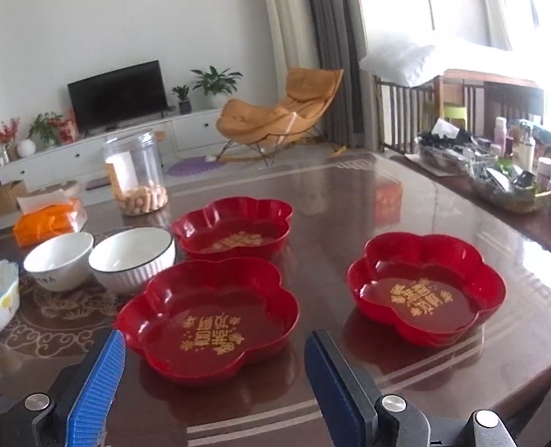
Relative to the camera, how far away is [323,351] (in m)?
0.103

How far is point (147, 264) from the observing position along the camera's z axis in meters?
0.364

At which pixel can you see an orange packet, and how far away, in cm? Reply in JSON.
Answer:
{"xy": [49, 219], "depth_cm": 57.1}

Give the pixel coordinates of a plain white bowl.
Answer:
(58,258)

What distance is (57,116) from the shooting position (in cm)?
260.0

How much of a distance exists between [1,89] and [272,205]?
11.018 feet

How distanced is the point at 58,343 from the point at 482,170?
37.02 inches

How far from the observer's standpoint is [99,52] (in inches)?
99.66

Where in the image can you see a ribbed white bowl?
(132, 258)

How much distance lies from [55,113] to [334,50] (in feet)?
8.322

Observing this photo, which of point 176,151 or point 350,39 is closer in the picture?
point 350,39

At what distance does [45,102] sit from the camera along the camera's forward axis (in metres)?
2.528

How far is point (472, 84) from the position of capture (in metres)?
2.527

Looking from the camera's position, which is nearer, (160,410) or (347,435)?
(347,435)

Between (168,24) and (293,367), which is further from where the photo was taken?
(168,24)

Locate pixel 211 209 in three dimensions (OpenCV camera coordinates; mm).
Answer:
(-103, -23, 550)

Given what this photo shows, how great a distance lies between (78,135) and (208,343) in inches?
120.70

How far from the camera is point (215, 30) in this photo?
108.26 inches

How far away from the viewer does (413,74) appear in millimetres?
1637

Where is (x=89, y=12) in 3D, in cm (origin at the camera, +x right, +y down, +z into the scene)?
(-157.4, -199.0, 235.7)
